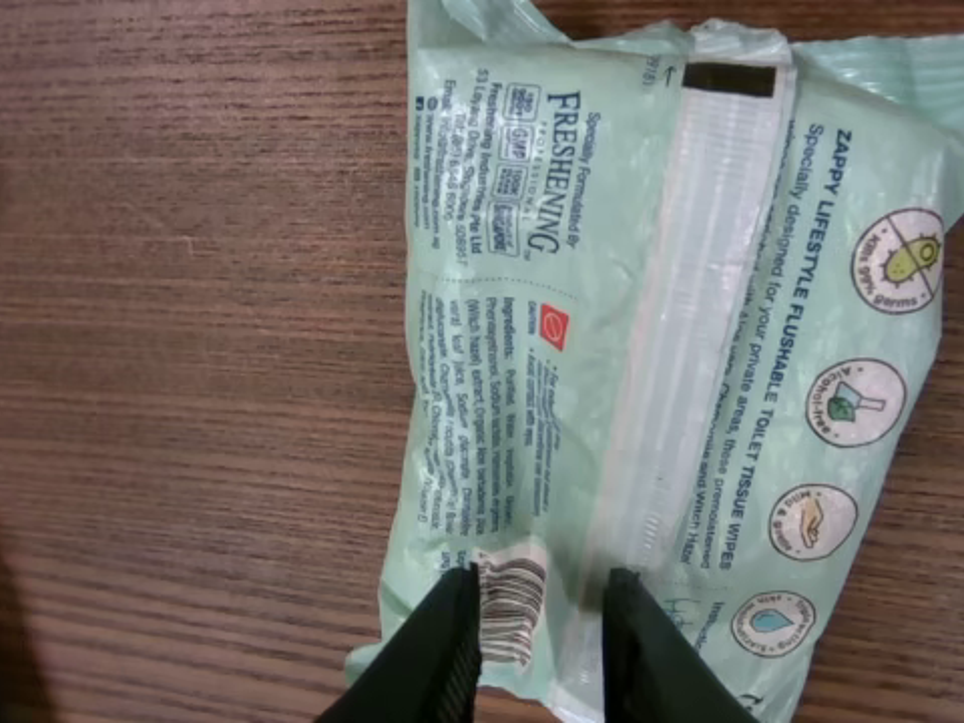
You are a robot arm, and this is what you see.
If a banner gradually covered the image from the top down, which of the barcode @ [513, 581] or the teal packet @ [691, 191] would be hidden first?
The teal packet
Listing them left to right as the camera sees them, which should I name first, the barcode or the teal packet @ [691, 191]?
The barcode
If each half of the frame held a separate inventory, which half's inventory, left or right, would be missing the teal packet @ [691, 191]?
Left
